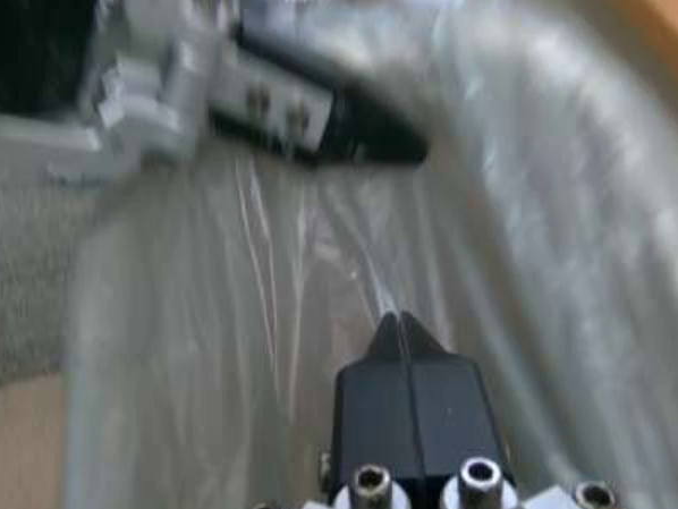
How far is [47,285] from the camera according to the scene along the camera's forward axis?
57.8 cm

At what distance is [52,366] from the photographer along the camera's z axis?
53.4 cm

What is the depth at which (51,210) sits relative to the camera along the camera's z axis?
2.080ft

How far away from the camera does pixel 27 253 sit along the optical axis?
1.942ft

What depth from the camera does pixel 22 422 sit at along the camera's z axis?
499mm

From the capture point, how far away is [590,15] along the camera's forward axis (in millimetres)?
333

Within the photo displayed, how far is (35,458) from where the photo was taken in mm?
488

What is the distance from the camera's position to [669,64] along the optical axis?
290 mm
